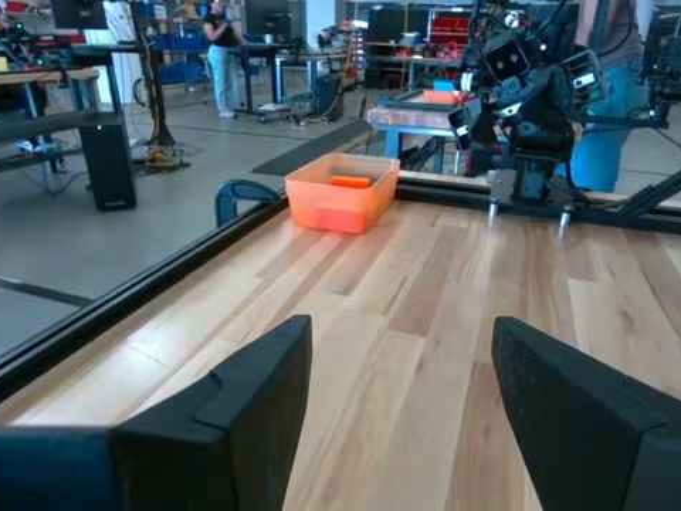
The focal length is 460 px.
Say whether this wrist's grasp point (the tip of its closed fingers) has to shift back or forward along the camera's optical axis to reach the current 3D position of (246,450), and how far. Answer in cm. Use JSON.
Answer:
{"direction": "back", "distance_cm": 4.5}

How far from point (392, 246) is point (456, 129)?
17.2cm

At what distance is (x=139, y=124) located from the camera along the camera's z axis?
15.836ft

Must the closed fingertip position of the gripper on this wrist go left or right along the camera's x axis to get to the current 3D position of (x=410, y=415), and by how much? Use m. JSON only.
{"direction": "right", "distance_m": 0.034}

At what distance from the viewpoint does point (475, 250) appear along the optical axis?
0.584m

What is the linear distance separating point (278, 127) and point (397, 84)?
1.581m

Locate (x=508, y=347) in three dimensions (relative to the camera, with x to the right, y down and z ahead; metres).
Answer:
(0.036, 0.020, 0.096)

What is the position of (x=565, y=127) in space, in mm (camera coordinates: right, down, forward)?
(318, -182, 629)

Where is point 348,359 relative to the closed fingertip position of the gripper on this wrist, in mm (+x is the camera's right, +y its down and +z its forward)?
(-10, 68, 280)

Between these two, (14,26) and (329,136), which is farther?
(329,136)

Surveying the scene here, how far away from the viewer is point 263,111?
6123 millimetres

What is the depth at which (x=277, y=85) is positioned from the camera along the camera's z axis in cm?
600.1

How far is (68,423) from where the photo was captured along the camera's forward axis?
1.071 ft

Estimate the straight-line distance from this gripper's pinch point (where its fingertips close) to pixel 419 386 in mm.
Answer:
266

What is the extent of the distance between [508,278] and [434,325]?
0.138 metres

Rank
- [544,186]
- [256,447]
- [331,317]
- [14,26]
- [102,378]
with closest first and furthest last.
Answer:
1. [256,447]
2. [102,378]
3. [331,317]
4. [544,186]
5. [14,26]

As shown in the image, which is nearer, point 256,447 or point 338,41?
point 256,447

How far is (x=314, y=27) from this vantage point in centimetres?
536.6

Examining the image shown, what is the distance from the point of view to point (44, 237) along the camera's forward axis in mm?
2819

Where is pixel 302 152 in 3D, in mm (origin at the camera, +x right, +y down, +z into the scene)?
(-370, -1037, 4679)

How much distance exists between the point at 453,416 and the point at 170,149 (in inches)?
188.61

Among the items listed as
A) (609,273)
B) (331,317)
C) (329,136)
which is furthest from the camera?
(329,136)

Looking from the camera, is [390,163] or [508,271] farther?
[390,163]

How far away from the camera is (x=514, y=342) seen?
0.092m

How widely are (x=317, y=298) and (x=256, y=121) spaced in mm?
6106

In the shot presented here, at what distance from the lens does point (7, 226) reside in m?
2.963

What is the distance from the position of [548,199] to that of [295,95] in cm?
590.0
